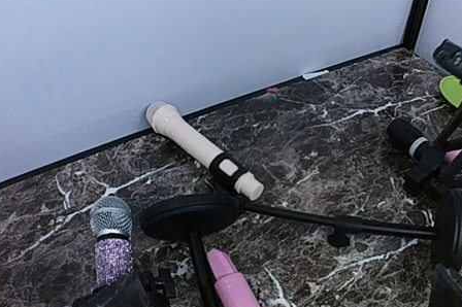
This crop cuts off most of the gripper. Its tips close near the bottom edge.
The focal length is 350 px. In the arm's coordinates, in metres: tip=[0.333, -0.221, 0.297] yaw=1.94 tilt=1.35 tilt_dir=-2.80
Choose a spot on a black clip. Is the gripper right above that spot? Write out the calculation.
Black clip: at (345, 226)
Going straight down, the gripper lands: below the image
Offset right in the image ≈ 0.095 m
Offset up in the image ≈ 0.193 m
Image right, in the arm's axes = (cos(yaw), sin(yaw)) = (cos(1.94), sin(1.94)) = (-0.361, 0.933)
Image up, in the arm's axes = (-sin(yaw), cos(yaw)) = (-0.933, -0.361)
Move = offset right · image right + offset up · image up = 0.095 · (-0.361, 0.933) + 0.193 · (-0.933, -0.361) = (-0.214, 0.019) m
Target = tip + move = (0.333, -0.221) + (-0.214, 0.019) = (0.119, -0.202) m
Length of the move = √((-0.214)² + 0.019²) = 0.215 m
Lined up (within 0.02 m)? 0.215 ≥ 0.02, so no
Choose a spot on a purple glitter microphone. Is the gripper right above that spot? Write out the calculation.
Purple glitter microphone: at (109, 213)
Going straight down, the gripper lands: below the image
Offset right in the image ≈ -0.166 m
Offset up in the image ≈ 0.160 m
Image right, in the arm's axes = (cos(yaw), sin(yaw)) = (cos(1.94), sin(1.94)) = (-0.361, 0.933)
Image up, in the arm's axes = (-sin(yaw), cos(yaw)) = (-0.933, -0.361)
Move = offset right · image right + offset up · image up = -0.166 · (-0.361, 0.933) + 0.160 · (-0.933, -0.361) = (-0.089, -0.213) m
Target = tip + move = (0.333, -0.221) + (-0.089, -0.213) = (0.244, -0.434) m
Length of the move = √((-0.089)² + (-0.213)²) = 0.231 m
Lined up (within 0.02 m)? 0.231 ≥ 0.02, so no
